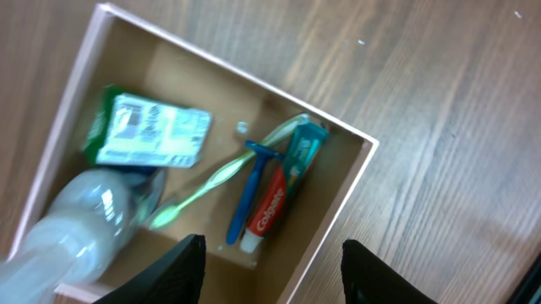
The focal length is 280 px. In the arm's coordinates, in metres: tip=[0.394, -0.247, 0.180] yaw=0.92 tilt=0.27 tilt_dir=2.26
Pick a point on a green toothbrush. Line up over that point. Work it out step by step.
Green toothbrush: pixel (164, 215)
Where the gripper would land: (259, 152)
Error right in the image ~ -0.092 m
Error up in the image ~ -0.061 m
Image right, in the arm's axes = (cos(yaw), sin(yaw)) = (cos(0.92), sin(0.92)) = (0.606, 0.796)
Image up, in the arm's axes = (-sin(yaw), cos(yaw)) = (-0.796, 0.606)
Move = error right * image right + error up * image up = -0.092 * (0.606, 0.796) + (-0.061) * (-0.796, 0.606) = (-0.007, -0.110) m
Goal = tip + move = (0.394, -0.247) + (-0.007, -0.110) = (0.387, -0.357) m
Length of the move = sqrt((-0.007)**2 + (-0.110)**2) = 0.110 m
Lined up already (within 0.02 m)? 0.110 >= 0.02, so no
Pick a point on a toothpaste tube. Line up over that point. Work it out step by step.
Toothpaste tube: pixel (310, 134)
Where the gripper would land: (259, 152)
Error right in the image ~ 0.049 m
Error up in the image ~ 0.018 m
Image right, in the arm's axes = (cos(yaw), sin(yaw)) = (cos(0.92), sin(0.92)) = (0.606, 0.796)
Image up, in the arm's axes = (-sin(yaw), cos(yaw)) = (-0.796, 0.606)
Move = error right * image right + error up * image up = 0.049 * (0.606, 0.796) + 0.018 * (-0.796, 0.606) = (0.015, 0.050) m
Goal = tip + move = (0.394, -0.247) + (0.015, 0.050) = (0.409, -0.197) m
Length of the move = sqrt(0.015**2 + 0.050**2) = 0.052 m
Lined up already (within 0.02 m)? 0.052 >= 0.02, so no
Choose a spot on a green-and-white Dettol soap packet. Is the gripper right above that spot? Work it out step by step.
Green-and-white Dettol soap packet: pixel (147, 132)
Where the gripper would land: (259, 152)
Error right in the image ~ -0.085 m
Error up in the image ~ 0.026 m
Image right, in the arm's axes = (cos(yaw), sin(yaw)) = (cos(0.92), sin(0.92)) = (0.606, 0.796)
Image up, in the arm's axes = (-sin(yaw), cos(yaw)) = (-0.796, 0.606)
Move = error right * image right + error up * image up = -0.085 * (0.606, 0.796) + 0.026 * (-0.796, 0.606) = (-0.072, -0.052) m
Goal = tip + move = (0.394, -0.247) + (-0.072, -0.052) = (0.322, -0.299) m
Length of the move = sqrt((-0.072)**2 + (-0.052)**2) = 0.089 m
Lined up (within 0.02 m)? 0.089 >= 0.02, so no
